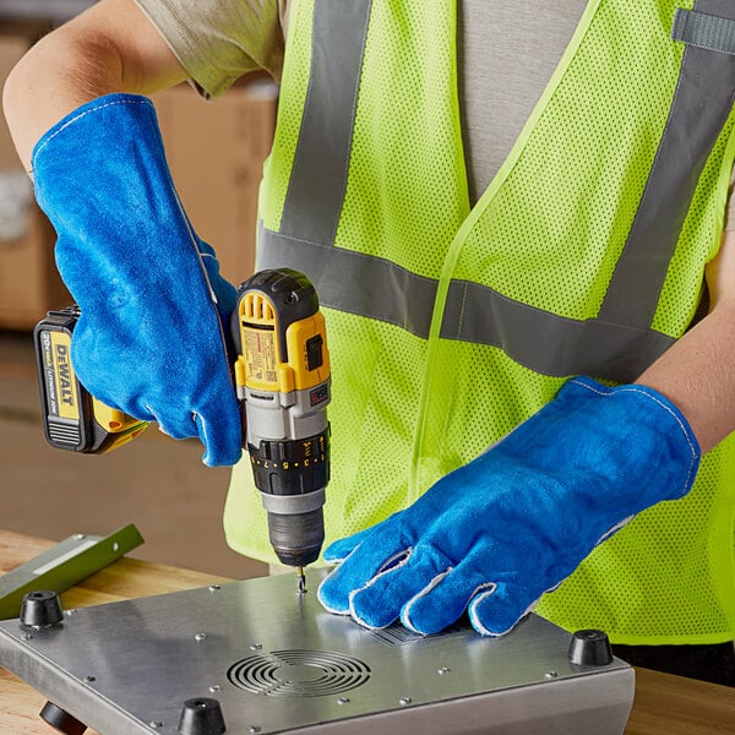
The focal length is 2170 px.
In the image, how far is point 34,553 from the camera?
2561 millimetres

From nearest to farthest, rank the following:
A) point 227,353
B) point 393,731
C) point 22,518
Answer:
point 393,731
point 227,353
point 22,518

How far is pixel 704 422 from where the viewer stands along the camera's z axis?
2.05m

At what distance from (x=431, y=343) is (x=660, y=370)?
12.1 inches

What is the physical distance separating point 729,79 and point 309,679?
74 centimetres

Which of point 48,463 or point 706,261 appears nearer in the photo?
point 706,261

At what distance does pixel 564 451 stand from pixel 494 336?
313 millimetres

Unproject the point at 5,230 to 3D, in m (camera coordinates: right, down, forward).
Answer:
(-1.22, -0.46, 7.30)

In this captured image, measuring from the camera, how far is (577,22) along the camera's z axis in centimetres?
213

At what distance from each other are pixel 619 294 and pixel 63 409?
2.03 ft

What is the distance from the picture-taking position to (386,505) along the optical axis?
7.79 feet

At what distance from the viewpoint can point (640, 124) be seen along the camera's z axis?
83.4 inches

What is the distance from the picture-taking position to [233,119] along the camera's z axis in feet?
21.8

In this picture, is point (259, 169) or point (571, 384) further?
point (259, 169)

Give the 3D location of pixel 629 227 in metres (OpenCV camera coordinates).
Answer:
(0.26, -0.14, 2.19)

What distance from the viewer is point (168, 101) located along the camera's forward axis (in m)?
6.73

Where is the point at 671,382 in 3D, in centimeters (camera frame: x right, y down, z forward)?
(29, 1, 205)

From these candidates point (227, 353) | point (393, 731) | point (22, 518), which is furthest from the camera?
point (22, 518)

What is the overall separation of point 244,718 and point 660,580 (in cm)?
84

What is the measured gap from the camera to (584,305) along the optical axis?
2.24 meters

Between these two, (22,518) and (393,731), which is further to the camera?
(22,518)

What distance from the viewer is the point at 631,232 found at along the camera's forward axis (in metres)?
2.19

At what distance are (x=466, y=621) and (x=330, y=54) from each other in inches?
25.3
